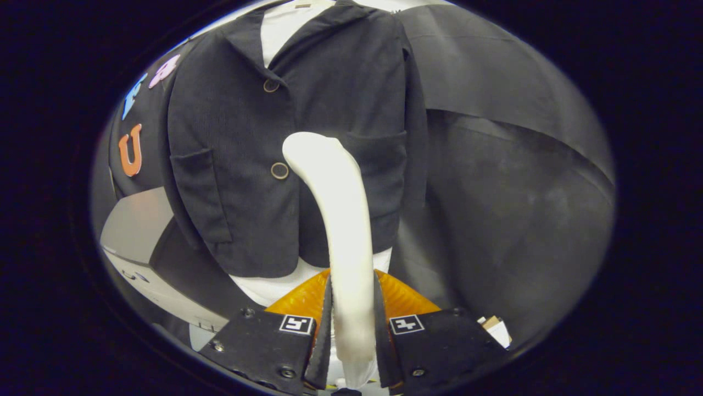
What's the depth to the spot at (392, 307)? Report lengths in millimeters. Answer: I'd say 82 millimeters.
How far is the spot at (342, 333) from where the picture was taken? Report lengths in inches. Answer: Somewhere near 3.3 inches.
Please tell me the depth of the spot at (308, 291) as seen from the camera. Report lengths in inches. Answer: 3.8 inches from the camera.
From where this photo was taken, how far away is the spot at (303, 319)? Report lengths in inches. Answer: 2.4 inches.
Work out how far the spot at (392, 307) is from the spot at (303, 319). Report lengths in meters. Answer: I get 0.050 meters.
